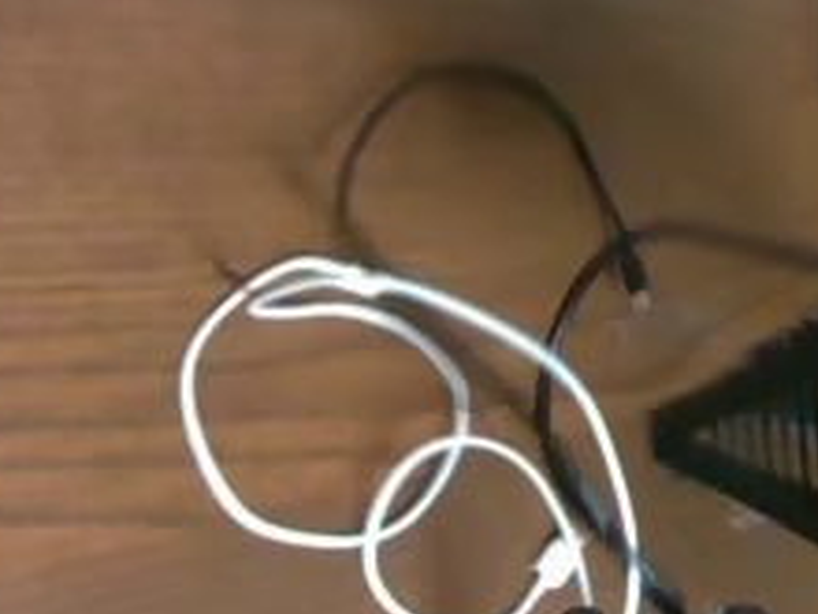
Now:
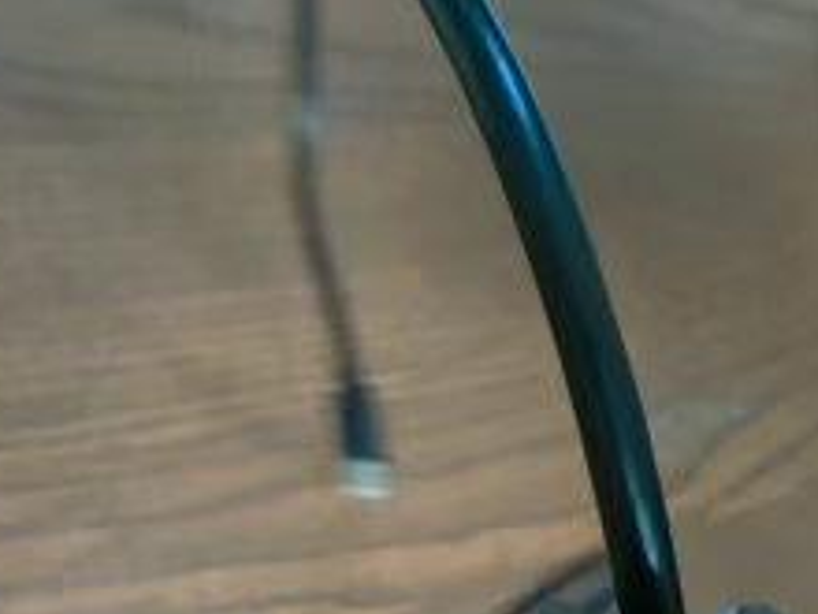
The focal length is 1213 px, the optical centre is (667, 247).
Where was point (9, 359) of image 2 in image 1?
[93, 203]
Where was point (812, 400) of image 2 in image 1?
[778, 310]
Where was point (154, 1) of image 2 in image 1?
out of view
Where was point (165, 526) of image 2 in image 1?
[227, 375]
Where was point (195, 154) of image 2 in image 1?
[263, 20]
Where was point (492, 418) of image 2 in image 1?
[511, 301]
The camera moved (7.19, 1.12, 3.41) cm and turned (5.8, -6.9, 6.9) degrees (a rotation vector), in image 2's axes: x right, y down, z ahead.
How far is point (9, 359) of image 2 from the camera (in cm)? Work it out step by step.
Same point in image 1: (93, 203)
Lens distortion: small
Without the rotation = (93, 203) rotated by (-5.8, 6.9, -6.9) degrees = (267, 383)
Parallax in x = 267 − 9 = 258 px
Pixels from centre = 267 − 667 = -400 px
Depth = (focal length × move right − pixels from centre × move ahead) ÷ parallax = (1213 × 7.19 − (-400) × 3.41) ÷ 258 = (8721.47 − (-1364)) ÷ 258 = 10085.47 ÷ 258 = 39.1 cm
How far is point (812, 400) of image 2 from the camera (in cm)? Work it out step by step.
Same point in image 1: (778, 310)
Lens distortion: small
Without the rotation = (778, 310) rotated by (-5.8, 6.9, -6.9) degrees = (944, 413)
Parallax in x = 944 − 812 = 132 px
Pixels from centre = 944 − 667 = 277 px
Depth = (focal length × move right − pixels from centre × move ahead) ÷ parallax = (1213 × 7.19 − 277 × 3.41) ÷ 132 = (8721.47 − 944.57) ÷ 132 = 7776.9 ÷ 132 = 58.9 cm
